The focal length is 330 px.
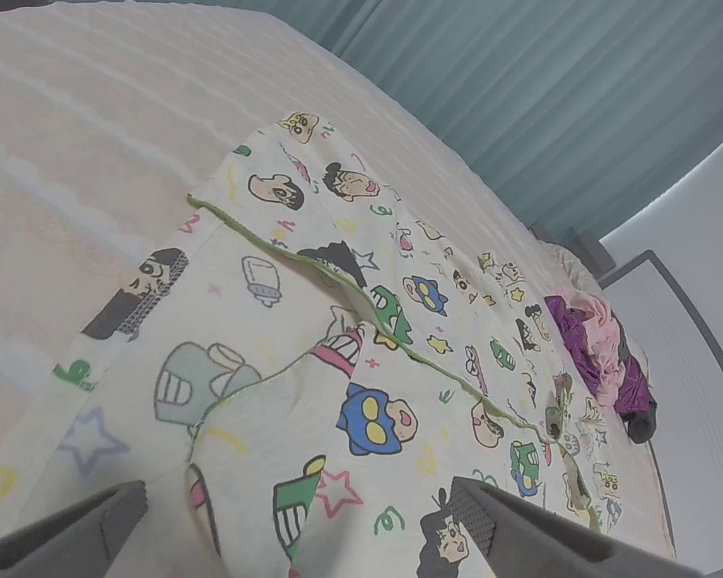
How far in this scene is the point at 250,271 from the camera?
17.0 cm

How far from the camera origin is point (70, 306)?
0.096 m

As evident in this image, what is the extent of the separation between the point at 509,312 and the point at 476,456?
9.80 inches

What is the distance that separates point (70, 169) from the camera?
0.131 m

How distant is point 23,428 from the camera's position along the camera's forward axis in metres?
0.060

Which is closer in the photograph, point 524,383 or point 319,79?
point 524,383

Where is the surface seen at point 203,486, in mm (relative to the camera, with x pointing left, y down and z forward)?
(51, 67, 89)

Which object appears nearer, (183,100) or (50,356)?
(50,356)

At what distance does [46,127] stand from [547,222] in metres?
2.146

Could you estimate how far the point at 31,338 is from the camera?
0.079m

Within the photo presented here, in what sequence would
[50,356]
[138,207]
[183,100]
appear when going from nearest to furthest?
[50,356] → [138,207] → [183,100]

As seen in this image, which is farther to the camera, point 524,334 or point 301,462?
point 524,334

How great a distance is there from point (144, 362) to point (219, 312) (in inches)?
1.76

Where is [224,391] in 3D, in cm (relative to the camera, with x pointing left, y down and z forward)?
(5.4, 4.1, 11.8)

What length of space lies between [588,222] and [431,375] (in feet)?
6.927

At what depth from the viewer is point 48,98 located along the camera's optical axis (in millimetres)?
146

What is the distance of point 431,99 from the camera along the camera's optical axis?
1.438 metres

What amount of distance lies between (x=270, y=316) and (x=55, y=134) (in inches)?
6.97

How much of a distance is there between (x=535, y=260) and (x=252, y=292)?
1054 millimetres

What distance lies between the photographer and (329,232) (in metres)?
0.229

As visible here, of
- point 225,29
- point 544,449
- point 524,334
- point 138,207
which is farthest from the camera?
point 225,29

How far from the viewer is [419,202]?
0.479 m

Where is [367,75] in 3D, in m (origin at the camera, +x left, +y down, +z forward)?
(-0.060, -0.978, 1.383)
